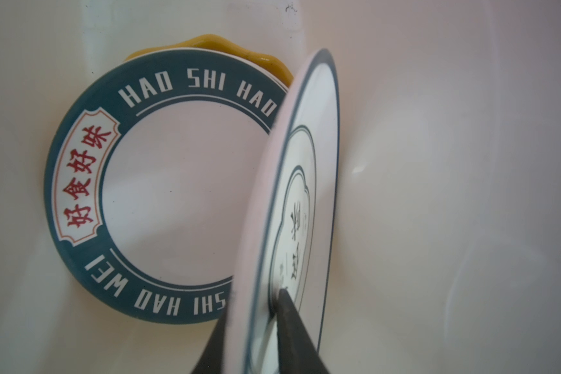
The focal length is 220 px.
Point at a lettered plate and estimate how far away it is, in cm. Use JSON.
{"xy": [160, 140], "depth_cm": 15.8}
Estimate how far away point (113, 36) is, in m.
0.18
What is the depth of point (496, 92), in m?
0.08
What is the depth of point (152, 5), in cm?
18.4
